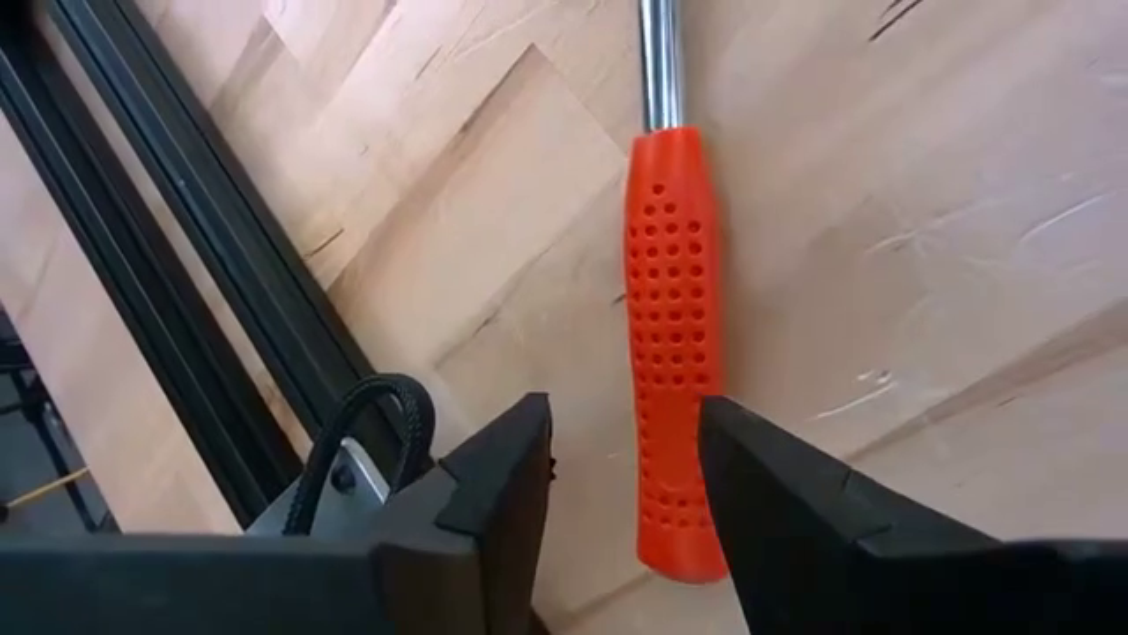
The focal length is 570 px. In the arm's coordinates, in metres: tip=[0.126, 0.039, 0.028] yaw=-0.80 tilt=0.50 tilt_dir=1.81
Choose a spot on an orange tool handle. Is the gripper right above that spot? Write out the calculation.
Orange tool handle: at (679, 336)
Spot straight below the gripper: (659, 394)
Offset right in the image ≈ 0.004 m
Offset up in the image ≈ 0.014 m
Image right, in the arm's axes = (cos(yaw), sin(yaw)) = (cos(-0.80), sin(-0.80)) = (0.697, -0.717)
Image up, in the arm's axes = (-sin(yaw), cos(yaw)) = (0.717, 0.697)
Move = offset right × image right + offset up × image up = 0.004 × (0.697, -0.717) + 0.014 × (0.717, 0.697) = (0.013, 0.007) m
Goal = tip + move = (0.126, 0.039) + (0.013, 0.007) = (0.139, 0.046) m
Length of the move = √(0.013² + 0.007²) = 0.015 m
Lined up (within 0.02 m)? 0.015 < 0.02, so yes
